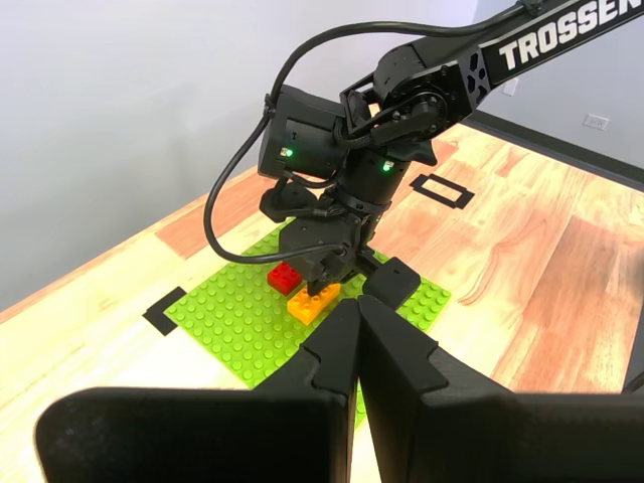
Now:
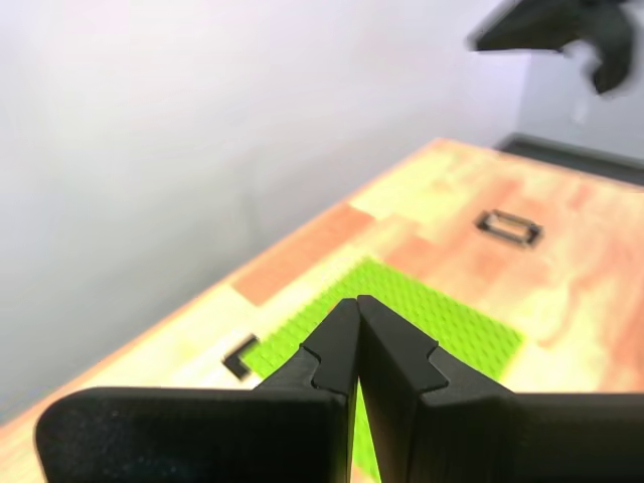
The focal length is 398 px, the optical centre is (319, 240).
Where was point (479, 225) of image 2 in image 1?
[416, 188]
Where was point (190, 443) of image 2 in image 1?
on the gripper
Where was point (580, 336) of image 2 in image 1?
[497, 295]
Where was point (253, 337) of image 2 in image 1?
[178, 290]
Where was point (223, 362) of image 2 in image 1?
[145, 316]
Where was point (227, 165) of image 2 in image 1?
[155, 103]
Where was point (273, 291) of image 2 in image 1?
[202, 242]
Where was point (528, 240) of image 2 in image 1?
[459, 204]
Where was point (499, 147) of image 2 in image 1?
hidden
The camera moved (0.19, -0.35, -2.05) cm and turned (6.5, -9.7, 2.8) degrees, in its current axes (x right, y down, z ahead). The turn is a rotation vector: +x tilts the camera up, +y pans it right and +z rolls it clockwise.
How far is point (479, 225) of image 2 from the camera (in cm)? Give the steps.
In image 1: (416, 188)
Lens distortion: small
Without the rotation = (416, 188) rotated by (-6.5, 9.7, -2.8) degrees = (488, 225)
Disparity in x = 488 - 479 = 9 px, too small to triangulate
Depth ≈ 66.6 cm
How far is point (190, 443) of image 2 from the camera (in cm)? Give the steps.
In image 1: it moves with the camera, so can't triangulate
Depth ≈ 3.6 cm
